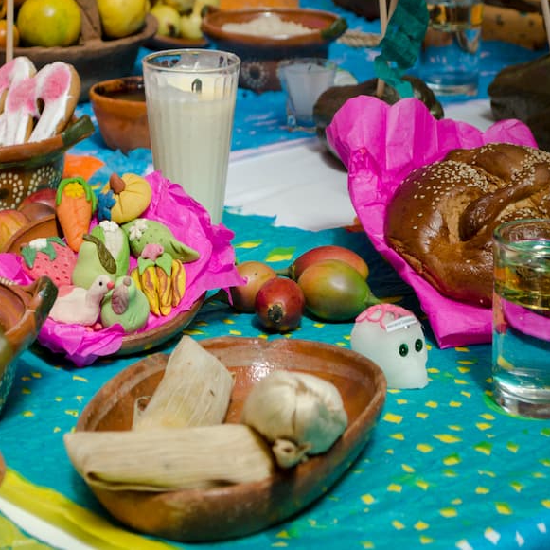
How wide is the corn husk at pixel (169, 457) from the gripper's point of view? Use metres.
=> 0.04
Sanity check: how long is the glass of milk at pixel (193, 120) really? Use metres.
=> 0.15
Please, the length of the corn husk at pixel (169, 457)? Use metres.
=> 0.12
